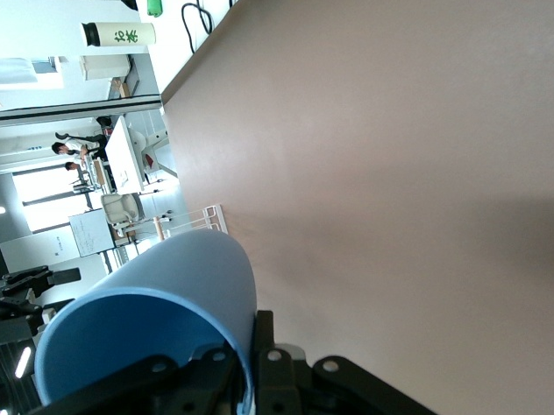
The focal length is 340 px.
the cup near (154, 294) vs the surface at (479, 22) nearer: cup near (154, 294)
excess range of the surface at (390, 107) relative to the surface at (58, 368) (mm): 283
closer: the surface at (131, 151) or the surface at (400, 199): surface at (400, 199)
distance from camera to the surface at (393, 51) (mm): 383
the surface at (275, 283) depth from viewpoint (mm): 814
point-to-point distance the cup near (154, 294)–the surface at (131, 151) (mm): 2439
